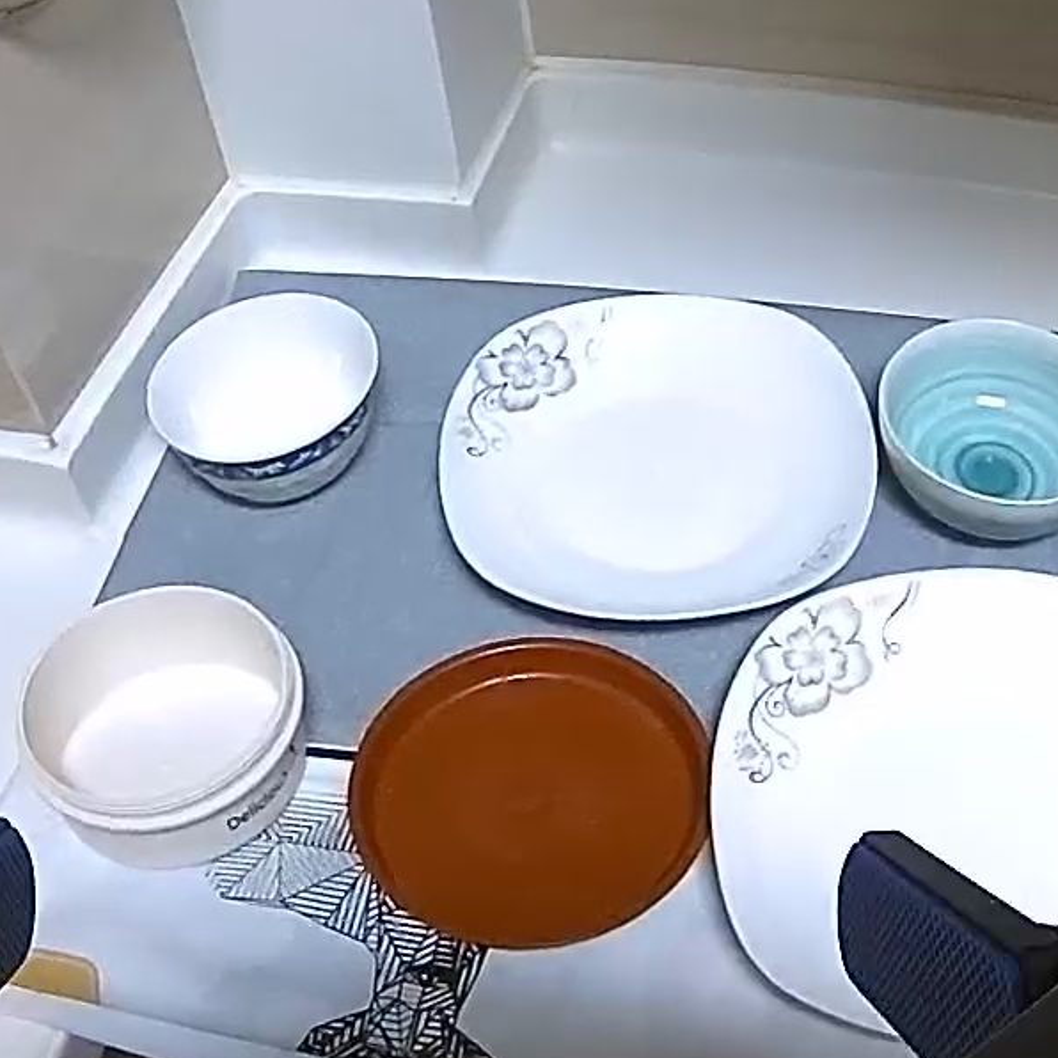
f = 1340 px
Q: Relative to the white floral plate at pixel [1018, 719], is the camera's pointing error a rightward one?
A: no
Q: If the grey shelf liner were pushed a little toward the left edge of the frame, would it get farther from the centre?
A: yes
